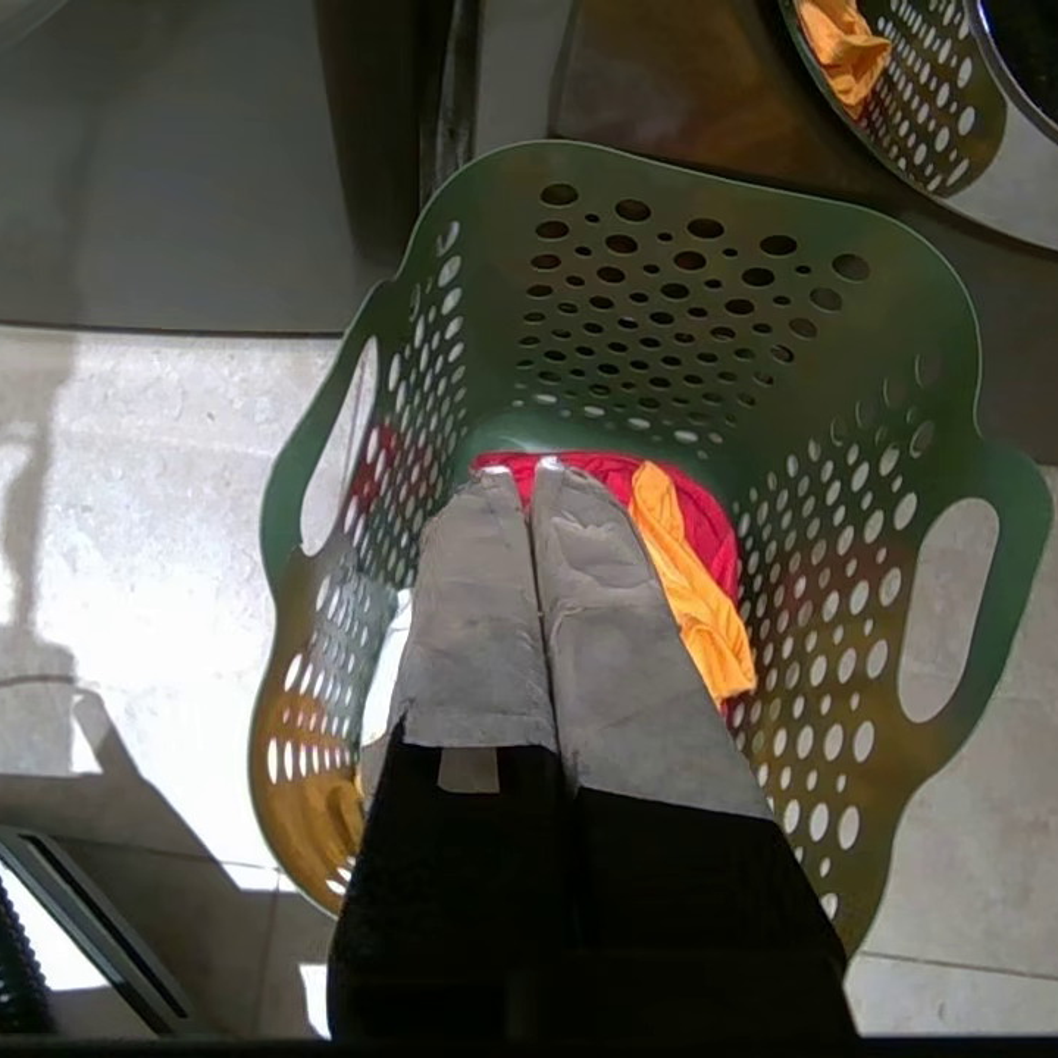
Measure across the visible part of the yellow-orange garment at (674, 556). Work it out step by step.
Real span ≈ 14.9 cm
Edges: (634, 475), (743, 692)
Span in the image = √((743 - 634)² + (692 - 475)²) = 243 px
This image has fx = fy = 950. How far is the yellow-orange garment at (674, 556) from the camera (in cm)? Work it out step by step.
Distance = focal length × real span / span in the image = 950 × 14.9 / 243 = 58.3 cm
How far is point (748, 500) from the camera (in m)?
0.703
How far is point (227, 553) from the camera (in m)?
0.740
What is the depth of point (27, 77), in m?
0.495
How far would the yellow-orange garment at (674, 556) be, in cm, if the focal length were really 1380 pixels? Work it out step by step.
Distance = focal length × real span / span in the image = 1380 × 14.9 / 243 = 84.6 cm
